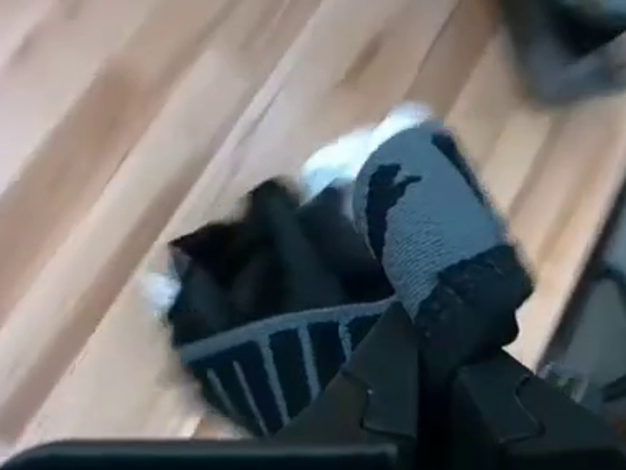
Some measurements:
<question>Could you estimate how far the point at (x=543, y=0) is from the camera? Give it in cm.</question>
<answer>Somewhere near 42.8 cm.</answer>
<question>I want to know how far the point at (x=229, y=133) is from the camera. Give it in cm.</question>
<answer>About 38.4 cm from the camera.</answer>
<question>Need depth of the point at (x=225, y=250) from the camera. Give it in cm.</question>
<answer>33.5 cm, roughly.</answer>
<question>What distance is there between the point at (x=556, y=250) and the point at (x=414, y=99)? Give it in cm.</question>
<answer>18.7 cm or so.</answer>
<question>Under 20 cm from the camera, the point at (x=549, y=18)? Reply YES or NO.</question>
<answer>NO.</answer>
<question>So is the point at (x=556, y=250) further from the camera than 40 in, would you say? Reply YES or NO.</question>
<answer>NO.</answer>
